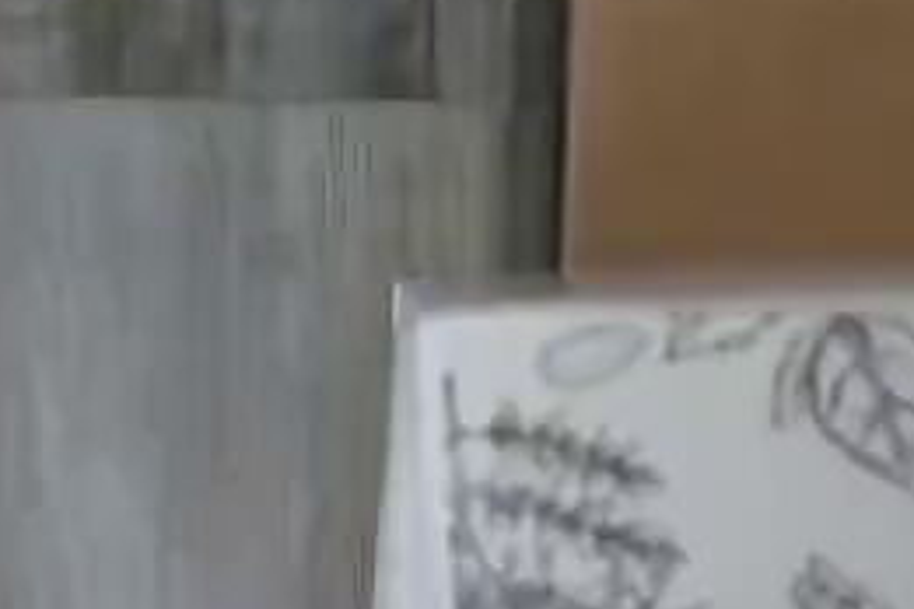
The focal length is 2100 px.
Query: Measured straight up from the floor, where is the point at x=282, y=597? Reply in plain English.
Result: It's 0.0 in up.
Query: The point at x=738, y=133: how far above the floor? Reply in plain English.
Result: It's 3.0 in up.
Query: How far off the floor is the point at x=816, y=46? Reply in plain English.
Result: It's 3.0 in up.
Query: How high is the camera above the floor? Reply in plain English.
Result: The camera is at 15.1 in.
